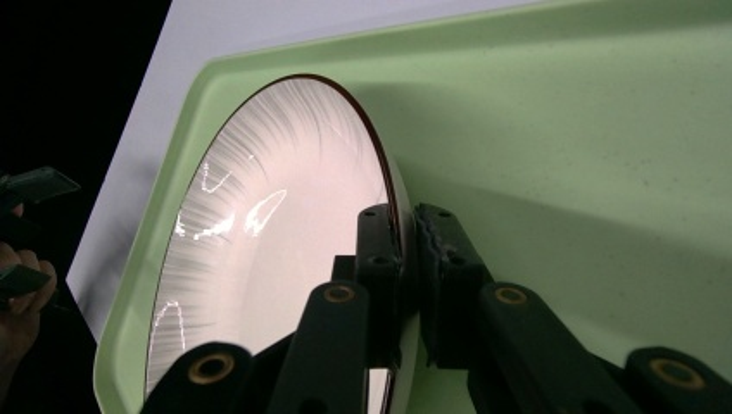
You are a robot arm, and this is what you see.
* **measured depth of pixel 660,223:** 9 centimeters
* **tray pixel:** 606,156
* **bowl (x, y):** 285,250
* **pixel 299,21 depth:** 24 centimeters
